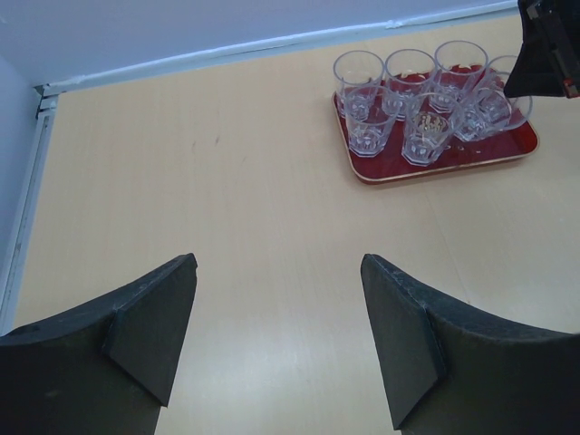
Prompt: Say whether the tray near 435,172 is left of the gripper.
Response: no

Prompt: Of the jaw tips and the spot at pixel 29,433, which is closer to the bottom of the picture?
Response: the spot at pixel 29,433

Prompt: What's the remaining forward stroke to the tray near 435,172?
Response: 24.3 centimeters

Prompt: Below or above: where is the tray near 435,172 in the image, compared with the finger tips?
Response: above

